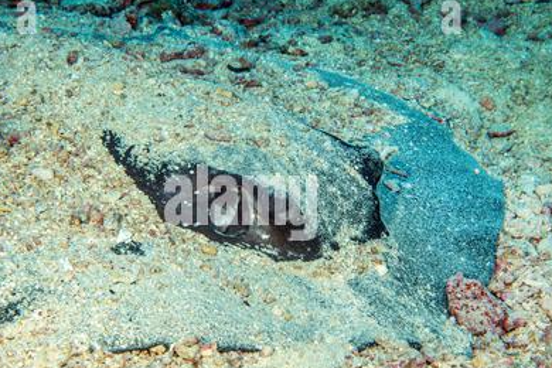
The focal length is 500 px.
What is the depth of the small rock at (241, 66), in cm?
400.4
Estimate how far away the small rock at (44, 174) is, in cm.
295.1
